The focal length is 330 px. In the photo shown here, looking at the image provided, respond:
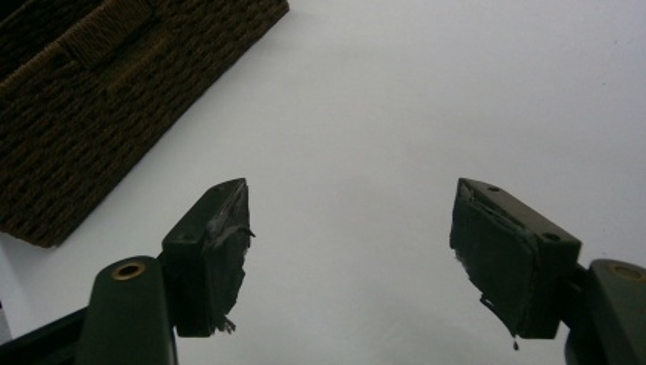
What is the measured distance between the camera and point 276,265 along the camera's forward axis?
21.9 centimetres

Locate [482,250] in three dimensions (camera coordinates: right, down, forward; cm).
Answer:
(4.2, 1.8, 8.6)

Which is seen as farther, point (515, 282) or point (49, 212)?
point (49, 212)

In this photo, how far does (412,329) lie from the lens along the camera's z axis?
0.169m

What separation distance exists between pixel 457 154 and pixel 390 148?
4.6 cm

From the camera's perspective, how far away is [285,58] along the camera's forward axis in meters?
0.353

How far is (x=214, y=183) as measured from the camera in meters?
0.287

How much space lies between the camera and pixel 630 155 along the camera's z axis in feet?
0.578

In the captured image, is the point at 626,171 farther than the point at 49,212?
No

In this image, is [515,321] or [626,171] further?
[626,171]

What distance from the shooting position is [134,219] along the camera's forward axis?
0.298 metres

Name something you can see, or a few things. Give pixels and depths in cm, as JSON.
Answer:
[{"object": "basket", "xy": [92, 92], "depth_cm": 29.0}]

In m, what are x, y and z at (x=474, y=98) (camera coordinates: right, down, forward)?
(0.108, -0.060, 0.235)

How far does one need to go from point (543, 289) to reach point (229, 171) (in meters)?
0.255

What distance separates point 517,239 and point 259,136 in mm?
252

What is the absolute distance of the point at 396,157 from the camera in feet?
0.758

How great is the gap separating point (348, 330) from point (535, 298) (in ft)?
0.421

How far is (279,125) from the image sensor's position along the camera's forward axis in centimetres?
29.6
